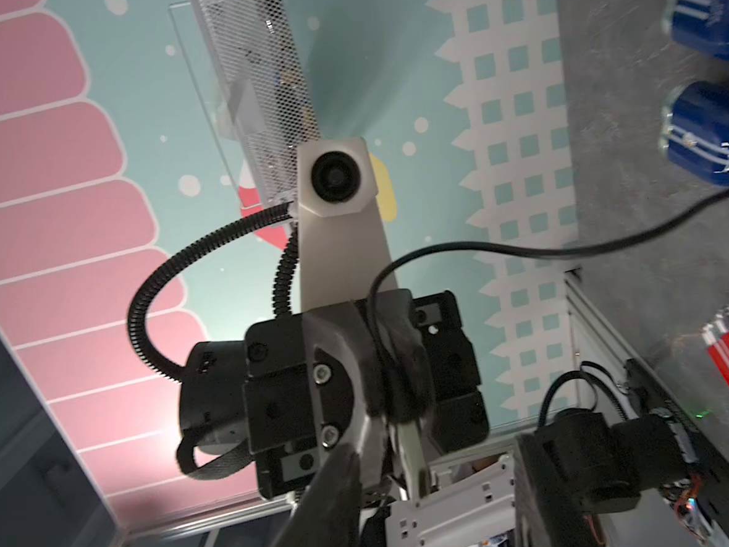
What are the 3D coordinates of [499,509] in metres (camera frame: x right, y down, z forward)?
(0.140, 0.223, 0.422)

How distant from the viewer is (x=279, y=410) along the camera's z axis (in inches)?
7.51

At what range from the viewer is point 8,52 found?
615mm

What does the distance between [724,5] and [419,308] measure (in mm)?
230

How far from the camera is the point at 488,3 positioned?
0.533 m

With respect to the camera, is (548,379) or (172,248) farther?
(548,379)

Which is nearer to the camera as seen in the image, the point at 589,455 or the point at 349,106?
the point at 589,455

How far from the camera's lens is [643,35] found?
0.310 meters

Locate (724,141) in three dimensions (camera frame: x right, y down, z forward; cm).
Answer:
(22.2, -7.6, 21.8)

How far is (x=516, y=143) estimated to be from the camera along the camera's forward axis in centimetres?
60.4

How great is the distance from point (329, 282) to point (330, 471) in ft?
0.359

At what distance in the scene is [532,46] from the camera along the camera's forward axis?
54.9 cm

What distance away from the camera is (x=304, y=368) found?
0.194 metres

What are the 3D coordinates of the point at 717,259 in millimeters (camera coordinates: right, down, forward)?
(278, -10, 286)

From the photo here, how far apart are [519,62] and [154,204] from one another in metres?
0.583

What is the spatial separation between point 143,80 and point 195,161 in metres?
0.115

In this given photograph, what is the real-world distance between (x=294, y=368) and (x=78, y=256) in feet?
2.212

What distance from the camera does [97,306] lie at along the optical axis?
0.763 m

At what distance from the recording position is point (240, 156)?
2.094 feet

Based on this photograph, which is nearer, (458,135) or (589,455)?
(589,455)

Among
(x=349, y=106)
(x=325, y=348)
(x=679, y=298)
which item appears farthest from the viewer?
(x=349, y=106)

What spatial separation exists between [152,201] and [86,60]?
0.620 feet

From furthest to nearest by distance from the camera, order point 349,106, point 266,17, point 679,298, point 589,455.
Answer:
point 349,106
point 266,17
point 589,455
point 679,298
